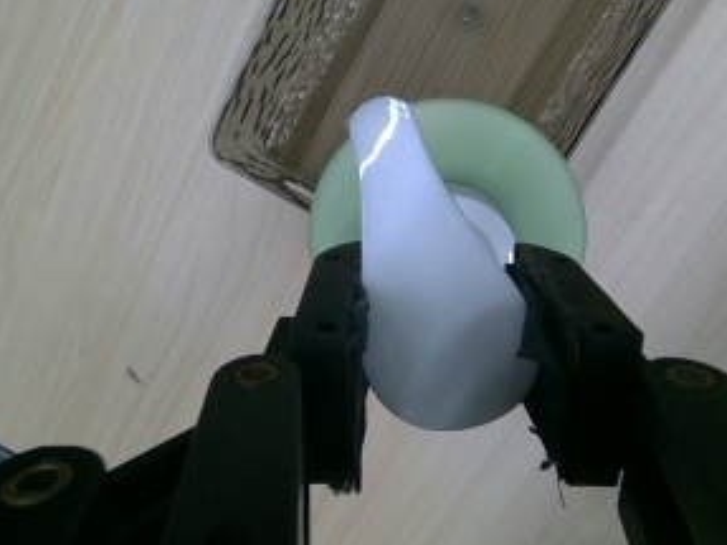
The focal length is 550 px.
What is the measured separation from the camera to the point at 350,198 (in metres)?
0.156

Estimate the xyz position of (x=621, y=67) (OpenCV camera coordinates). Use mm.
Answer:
(115, -91, 236)

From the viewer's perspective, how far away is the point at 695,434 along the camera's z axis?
60 mm

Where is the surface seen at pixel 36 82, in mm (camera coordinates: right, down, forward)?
(-209, -122, 359)

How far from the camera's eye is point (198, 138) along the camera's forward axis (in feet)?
1.156

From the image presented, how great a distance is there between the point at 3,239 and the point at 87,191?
75 millimetres

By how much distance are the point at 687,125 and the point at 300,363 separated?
0.316 meters

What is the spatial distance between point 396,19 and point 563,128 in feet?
0.377

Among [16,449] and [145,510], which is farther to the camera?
[16,449]

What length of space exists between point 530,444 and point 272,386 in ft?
1.123

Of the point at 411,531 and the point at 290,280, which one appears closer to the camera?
the point at 290,280

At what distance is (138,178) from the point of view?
0.365 meters

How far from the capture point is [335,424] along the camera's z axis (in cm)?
8.0

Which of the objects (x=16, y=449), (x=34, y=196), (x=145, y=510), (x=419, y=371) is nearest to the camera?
(x=145, y=510)

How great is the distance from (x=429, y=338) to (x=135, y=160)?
0.323 m

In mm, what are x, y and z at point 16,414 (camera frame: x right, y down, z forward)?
(-261, 107, 429)

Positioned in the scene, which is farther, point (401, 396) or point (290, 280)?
point (290, 280)

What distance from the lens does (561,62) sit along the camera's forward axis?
1.010 feet

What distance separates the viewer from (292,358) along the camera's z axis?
0.256ft

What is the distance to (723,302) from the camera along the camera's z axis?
1.074 ft

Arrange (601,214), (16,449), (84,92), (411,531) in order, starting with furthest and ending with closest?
(16,449) → (411,531) → (84,92) → (601,214)

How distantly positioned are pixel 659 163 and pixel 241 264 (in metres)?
0.268

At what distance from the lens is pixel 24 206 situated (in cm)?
38.3
